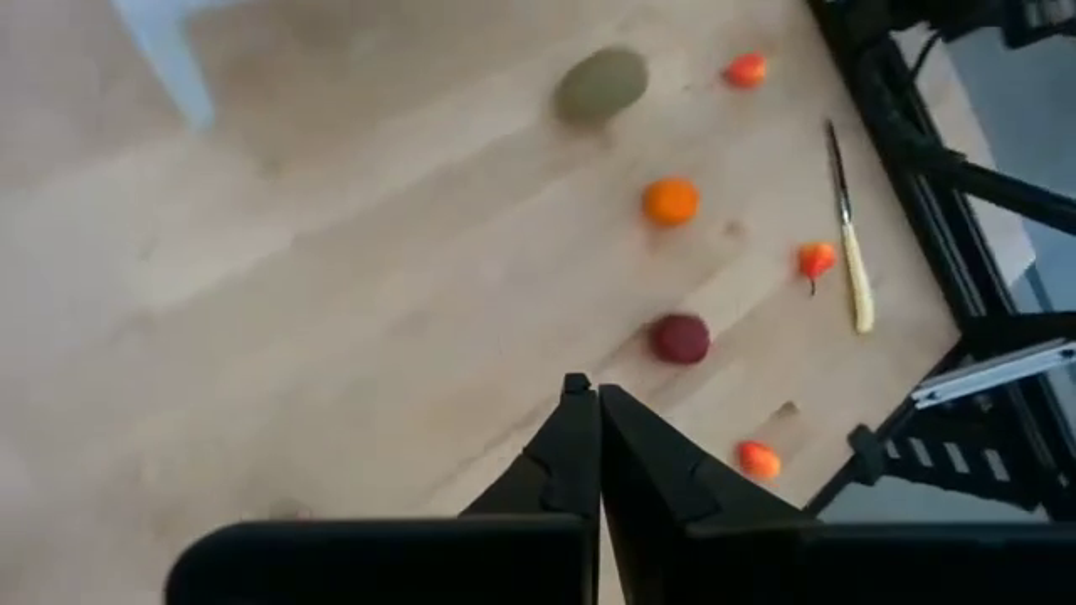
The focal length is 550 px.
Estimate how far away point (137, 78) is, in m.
0.326
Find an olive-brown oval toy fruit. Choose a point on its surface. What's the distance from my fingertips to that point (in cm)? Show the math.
Where the fingertips would meet: at (592, 403), depth ≈ 11.0 cm
Olive-brown oval toy fruit: at (602, 84), depth ≈ 40.7 cm
Forward = object depth - fingertip depth = 40.7 - 11.0 = 29.7 cm
Right of the fingertips ≈ 3.5 cm
Down from the fingertips ≈ -18.7 cm
Distance = √(forward² + right² + down²) = √(29.7² + 3.5² + (-18.7)²) = 35.3 cm
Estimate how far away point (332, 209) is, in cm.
36.5
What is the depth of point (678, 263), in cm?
46.9
